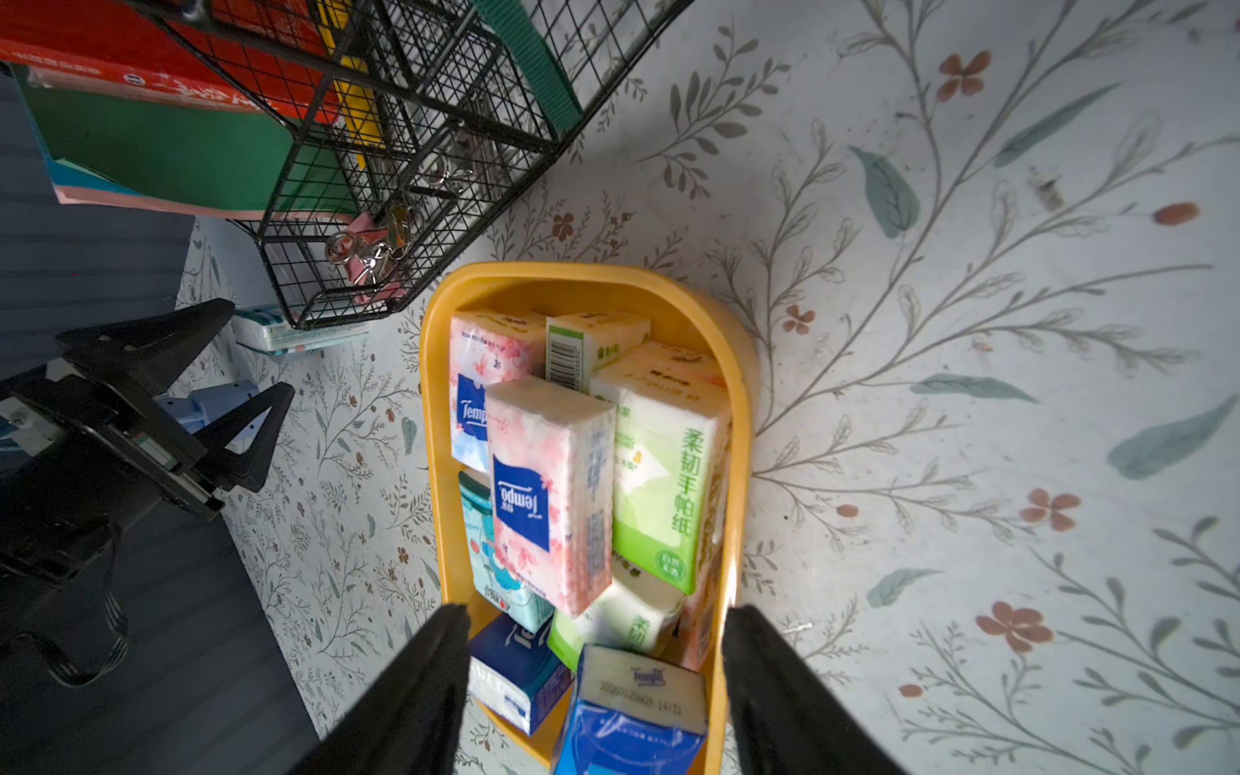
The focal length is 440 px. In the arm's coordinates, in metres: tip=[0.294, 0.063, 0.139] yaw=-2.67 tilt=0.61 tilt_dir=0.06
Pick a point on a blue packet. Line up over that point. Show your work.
Blue packet: pixel (635, 728)
Spot straight below the gripper: (715, 490)
Gap right in the picture ≈ -0.018 m
Gap up in the picture ≈ -0.088 m
Picture right, in the arm's axes = (cos(yaw), sin(yaw)) = (cos(-2.67), sin(-2.67)) = (-0.891, -0.454)
Picture up, in the arm's axes = (-sin(yaw), cos(yaw)) = (0.454, -0.891)
Move = gap right × picture right + gap up × picture up = -0.018 × (-0.891, -0.454) + (-0.088) × (0.454, -0.891) = (-0.024, 0.087) m
Target = tip + move = (0.294, 0.063) + (-0.024, 0.087) = (0.270, 0.150) m
Length of the move = √((-0.024)² + 0.087²) = 0.090 m
Already lined up (within 0.02 m)? 0.090 ≥ 0.02, so no
